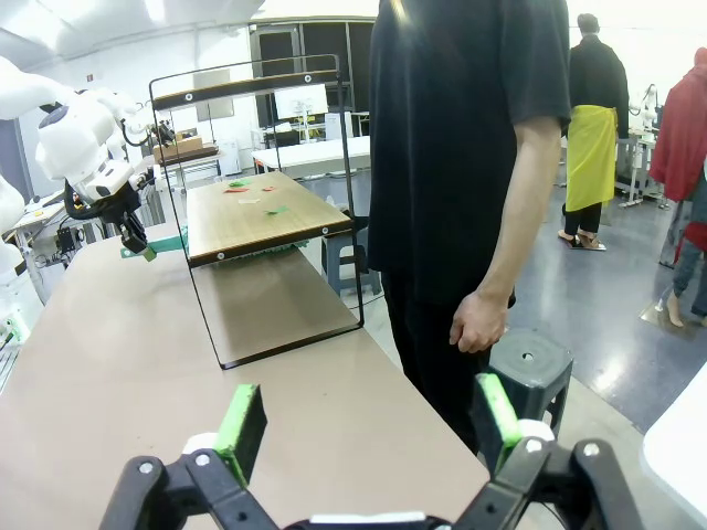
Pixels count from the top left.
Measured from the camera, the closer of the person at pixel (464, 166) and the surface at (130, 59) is the person at pixel (464, 166).
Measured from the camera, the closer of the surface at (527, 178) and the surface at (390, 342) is the surface at (527, 178).
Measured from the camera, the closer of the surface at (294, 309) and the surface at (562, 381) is the surface at (294, 309).
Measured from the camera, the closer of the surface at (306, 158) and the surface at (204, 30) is the surface at (306, 158).
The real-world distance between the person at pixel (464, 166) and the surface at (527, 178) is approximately 0.1 meters.
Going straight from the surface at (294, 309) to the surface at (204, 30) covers 6.7 meters.
